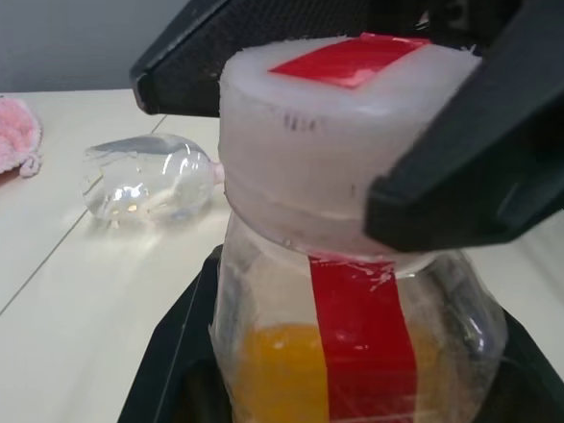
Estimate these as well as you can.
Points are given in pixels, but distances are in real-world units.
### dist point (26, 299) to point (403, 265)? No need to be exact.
About 28 centimeters.

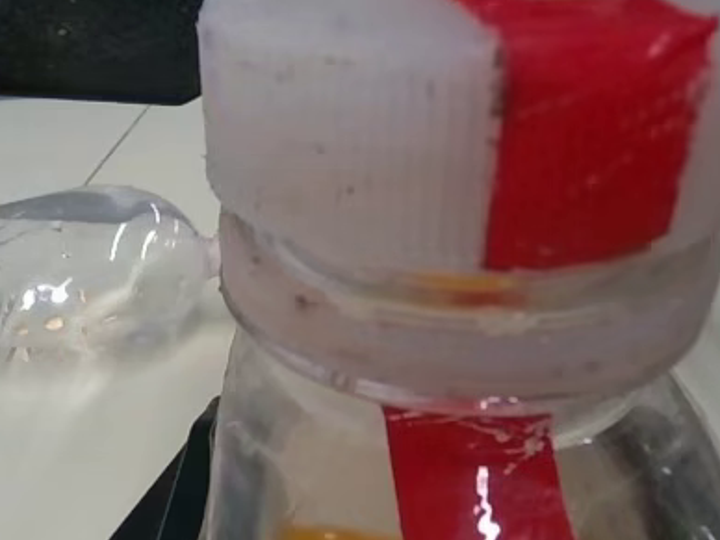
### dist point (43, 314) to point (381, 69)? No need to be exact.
About 29 centimeters.

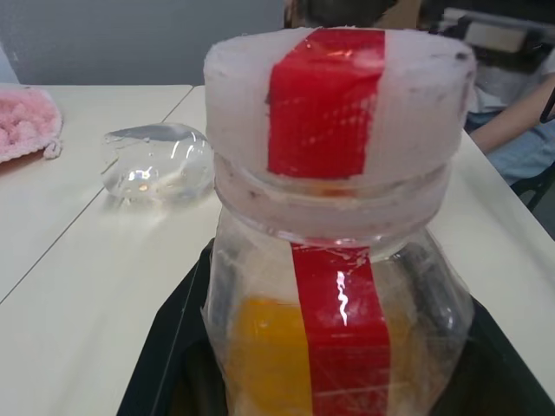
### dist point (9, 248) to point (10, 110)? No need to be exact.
About 26 centimeters.

